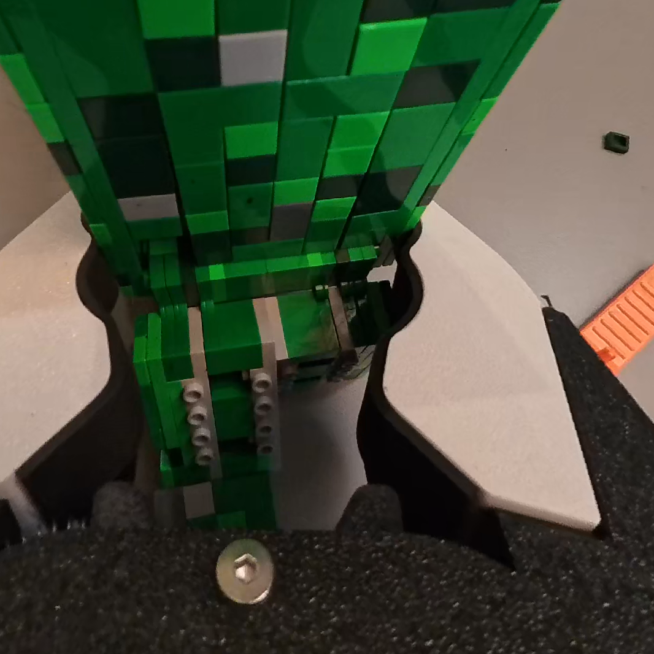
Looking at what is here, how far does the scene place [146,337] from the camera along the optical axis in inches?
4.31

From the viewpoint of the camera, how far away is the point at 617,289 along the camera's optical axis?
0.650ft

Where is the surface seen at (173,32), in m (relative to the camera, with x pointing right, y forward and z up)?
(-0.017, 0.046, 0.032)

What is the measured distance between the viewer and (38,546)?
53 mm

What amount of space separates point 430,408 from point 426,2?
0.174 ft

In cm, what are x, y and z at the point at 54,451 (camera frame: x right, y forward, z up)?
(-3.6, 6.3, -1.5)

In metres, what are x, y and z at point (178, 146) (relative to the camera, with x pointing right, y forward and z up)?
(-0.021, 0.064, 0.026)

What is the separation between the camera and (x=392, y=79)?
0.061 meters

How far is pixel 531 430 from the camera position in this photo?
0.077m

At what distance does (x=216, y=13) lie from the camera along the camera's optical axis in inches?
1.78

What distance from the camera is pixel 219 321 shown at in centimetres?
11.4

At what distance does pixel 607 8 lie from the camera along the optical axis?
0.242 meters

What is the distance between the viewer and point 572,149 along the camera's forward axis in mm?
214
